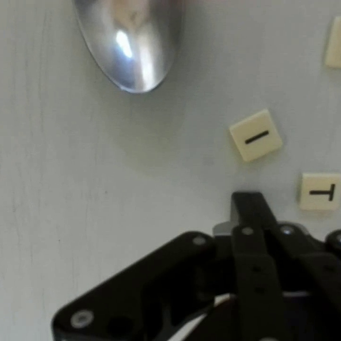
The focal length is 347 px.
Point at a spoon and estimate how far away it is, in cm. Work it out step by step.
Location: (133, 42)
Endpoints: (87, 46), (179, 46)
Size in pixels = 179 − 87 = 92 px
Physical size ≈ 3.3 cm
Distance from the camera = focal length × physical size ÷ size in pixels = 347 × 3.3 ÷ 92 = 12.4 cm
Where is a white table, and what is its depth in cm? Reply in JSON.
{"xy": [61, 199], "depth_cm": 17.0}
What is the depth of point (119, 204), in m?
0.17
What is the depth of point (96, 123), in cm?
15.5
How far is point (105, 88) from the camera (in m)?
0.15
